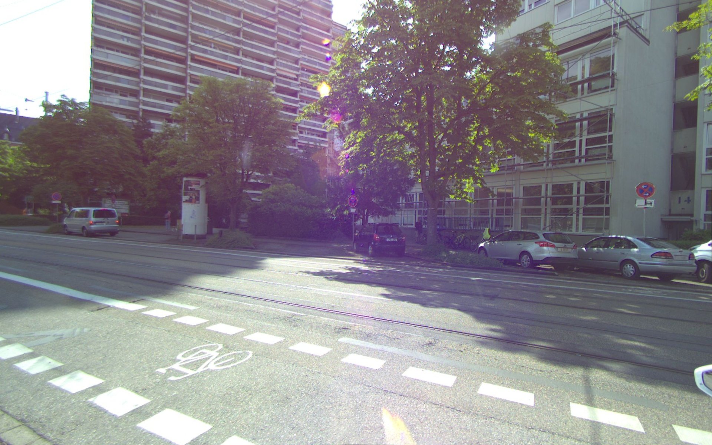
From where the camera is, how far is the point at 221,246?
1771 centimetres

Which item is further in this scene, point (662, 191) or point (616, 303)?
point (662, 191)

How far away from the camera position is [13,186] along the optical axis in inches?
1936

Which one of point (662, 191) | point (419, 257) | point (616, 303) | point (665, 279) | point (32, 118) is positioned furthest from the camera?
point (32, 118)

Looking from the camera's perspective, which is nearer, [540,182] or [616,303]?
[616,303]

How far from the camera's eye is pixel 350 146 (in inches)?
706

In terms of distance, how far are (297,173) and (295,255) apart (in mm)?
37201

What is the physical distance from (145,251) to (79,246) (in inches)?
143

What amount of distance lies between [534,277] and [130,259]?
38.9 feet

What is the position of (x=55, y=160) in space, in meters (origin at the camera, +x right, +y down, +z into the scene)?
(-28.00, -5.73, 33.68)

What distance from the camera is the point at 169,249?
14757 mm

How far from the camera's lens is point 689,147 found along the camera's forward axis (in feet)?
74.3

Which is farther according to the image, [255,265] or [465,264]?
[465,264]

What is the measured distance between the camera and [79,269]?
8.71 meters

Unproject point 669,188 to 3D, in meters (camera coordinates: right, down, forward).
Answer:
(19.89, -2.22, 23.36)

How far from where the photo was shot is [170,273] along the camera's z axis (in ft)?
27.7

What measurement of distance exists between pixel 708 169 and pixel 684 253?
14.7 m

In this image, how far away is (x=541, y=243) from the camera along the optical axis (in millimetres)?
12990

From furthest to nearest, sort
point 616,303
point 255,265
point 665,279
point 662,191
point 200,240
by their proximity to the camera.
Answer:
point 662,191 → point 200,240 → point 665,279 → point 255,265 → point 616,303

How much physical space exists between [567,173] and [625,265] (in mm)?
10208

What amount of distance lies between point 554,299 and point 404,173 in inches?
637

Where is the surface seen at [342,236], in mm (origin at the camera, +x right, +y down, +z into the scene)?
(-1070, 692, 24449)

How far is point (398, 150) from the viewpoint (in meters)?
19.7
